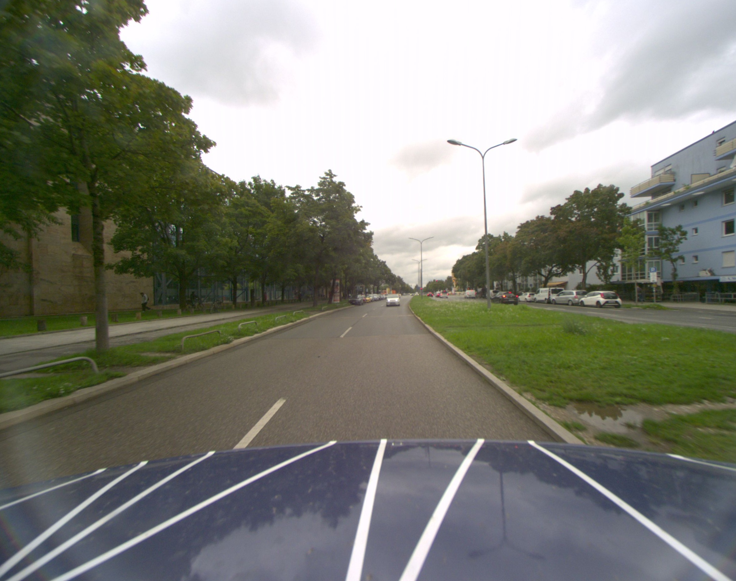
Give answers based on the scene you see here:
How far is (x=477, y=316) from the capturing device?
14.1 metres

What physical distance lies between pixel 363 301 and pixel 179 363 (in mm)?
36744

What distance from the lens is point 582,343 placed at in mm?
6960

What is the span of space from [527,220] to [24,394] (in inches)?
1823

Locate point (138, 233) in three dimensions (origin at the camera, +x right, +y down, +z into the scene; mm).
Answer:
(-14013, -3471, 18622)

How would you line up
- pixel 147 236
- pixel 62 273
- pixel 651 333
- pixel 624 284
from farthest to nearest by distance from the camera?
pixel 624 284 → pixel 62 273 → pixel 147 236 → pixel 651 333

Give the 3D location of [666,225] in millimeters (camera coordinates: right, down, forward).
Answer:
(33230, -7227, 29983)

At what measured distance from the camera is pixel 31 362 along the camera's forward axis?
7517 millimetres

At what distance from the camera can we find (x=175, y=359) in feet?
24.9

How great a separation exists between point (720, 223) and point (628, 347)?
3227 cm

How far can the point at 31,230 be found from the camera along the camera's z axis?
18347mm

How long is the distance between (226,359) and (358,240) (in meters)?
21.2

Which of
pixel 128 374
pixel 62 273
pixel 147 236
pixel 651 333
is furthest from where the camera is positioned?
pixel 62 273

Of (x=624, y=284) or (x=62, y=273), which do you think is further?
(x=624, y=284)

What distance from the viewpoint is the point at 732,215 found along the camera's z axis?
23.3m

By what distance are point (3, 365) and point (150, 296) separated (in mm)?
28452

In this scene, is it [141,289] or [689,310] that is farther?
[141,289]

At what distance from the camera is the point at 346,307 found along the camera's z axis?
3291cm

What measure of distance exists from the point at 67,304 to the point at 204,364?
26.3 metres

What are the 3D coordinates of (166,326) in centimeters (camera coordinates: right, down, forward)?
(-988, 179, 1476)

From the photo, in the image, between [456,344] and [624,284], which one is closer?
[456,344]

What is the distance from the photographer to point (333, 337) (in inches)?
440

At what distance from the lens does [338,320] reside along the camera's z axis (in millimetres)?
17896
